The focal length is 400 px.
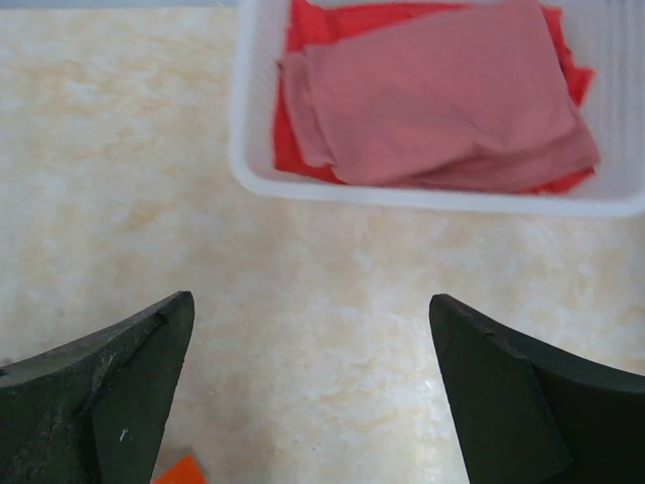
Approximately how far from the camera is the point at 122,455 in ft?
0.317

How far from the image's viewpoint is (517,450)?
0.287ft

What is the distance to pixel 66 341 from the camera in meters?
0.430

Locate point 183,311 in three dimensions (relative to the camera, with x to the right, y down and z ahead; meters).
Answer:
(-0.049, 0.023, 0.140)

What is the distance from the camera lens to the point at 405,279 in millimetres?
410

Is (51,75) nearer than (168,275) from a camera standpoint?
No

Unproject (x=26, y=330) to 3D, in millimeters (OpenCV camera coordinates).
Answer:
(-329, 94, 434)

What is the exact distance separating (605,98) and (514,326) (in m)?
0.229

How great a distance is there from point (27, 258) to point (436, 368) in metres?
0.465

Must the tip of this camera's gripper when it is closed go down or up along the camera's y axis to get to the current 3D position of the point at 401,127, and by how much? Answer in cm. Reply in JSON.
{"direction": "up", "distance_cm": 11.9}

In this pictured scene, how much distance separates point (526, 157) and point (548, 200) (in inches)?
2.92

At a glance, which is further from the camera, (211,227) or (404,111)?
(211,227)

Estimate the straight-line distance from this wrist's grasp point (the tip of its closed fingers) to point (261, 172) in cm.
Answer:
21.5

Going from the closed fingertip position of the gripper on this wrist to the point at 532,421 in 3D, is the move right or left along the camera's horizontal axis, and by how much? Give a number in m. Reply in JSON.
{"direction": "right", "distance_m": 0.048}

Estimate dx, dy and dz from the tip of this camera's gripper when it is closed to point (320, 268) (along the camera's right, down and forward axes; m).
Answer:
(0.002, 0.004, 0.268)

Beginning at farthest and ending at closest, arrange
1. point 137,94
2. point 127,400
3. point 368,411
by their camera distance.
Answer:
point 137,94
point 368,411
point 127,400

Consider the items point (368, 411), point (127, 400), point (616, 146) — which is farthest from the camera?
point (368, 411)

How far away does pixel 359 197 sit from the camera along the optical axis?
0.316 metres

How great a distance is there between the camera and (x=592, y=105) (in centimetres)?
36.7

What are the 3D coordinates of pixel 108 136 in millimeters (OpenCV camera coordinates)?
(-246, -125, 450)

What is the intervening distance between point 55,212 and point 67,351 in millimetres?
435

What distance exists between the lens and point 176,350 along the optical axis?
133 millimetres

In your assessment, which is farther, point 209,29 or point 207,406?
point 209,29

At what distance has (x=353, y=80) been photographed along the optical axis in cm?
36.0

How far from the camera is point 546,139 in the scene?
35.4 centimetres

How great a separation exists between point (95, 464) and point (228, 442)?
36.1 centimetres

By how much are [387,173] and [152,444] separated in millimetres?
263
